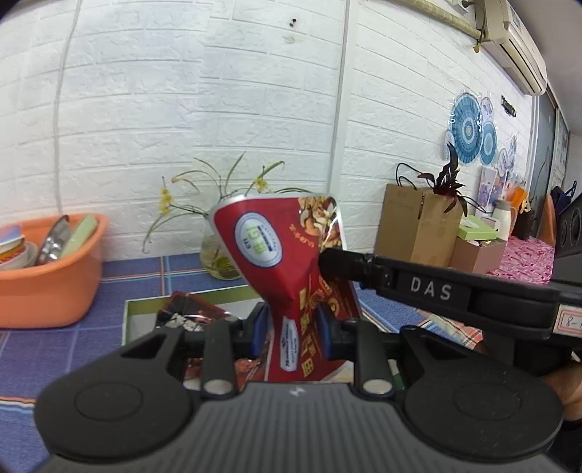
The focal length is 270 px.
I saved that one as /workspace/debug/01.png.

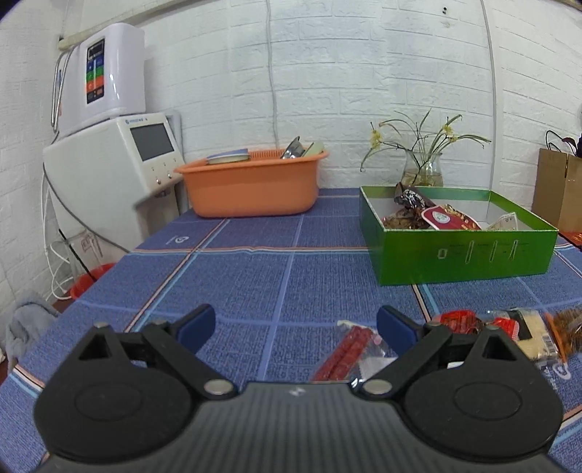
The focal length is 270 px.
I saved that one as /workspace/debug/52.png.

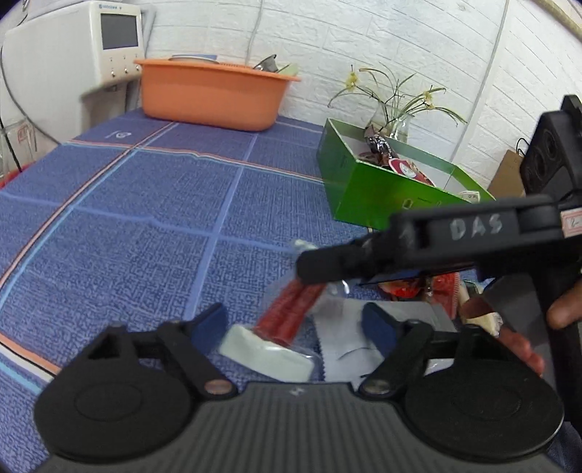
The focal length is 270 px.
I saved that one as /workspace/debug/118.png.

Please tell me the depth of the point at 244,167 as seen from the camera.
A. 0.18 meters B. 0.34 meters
B.
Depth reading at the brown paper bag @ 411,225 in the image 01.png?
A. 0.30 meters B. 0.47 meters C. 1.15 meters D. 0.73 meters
D.
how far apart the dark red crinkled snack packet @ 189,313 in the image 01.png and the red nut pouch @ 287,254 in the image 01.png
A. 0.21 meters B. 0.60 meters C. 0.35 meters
A.
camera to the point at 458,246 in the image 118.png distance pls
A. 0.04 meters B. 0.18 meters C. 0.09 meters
C.
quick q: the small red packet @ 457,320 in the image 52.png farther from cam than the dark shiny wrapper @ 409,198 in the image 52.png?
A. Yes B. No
B.
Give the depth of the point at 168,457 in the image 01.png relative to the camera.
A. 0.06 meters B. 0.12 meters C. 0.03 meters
C.
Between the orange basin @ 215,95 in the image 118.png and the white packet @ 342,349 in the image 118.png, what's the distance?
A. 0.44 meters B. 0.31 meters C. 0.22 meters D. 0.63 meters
A.
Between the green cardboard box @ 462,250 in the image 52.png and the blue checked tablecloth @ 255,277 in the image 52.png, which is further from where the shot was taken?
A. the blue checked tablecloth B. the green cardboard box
A.
